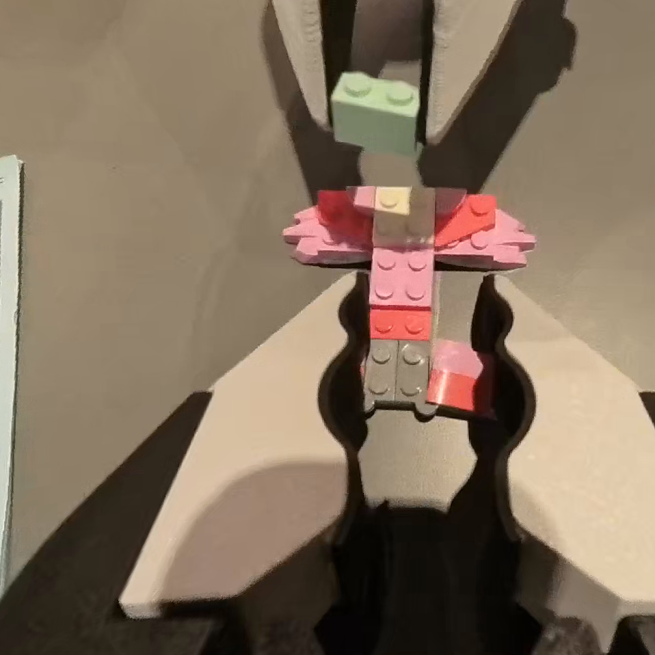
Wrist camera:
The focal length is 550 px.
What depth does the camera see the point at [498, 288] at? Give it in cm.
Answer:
12.1 cm
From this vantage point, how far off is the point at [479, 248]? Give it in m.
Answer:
0.143 m
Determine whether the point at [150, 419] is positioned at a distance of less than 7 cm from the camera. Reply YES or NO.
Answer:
NO
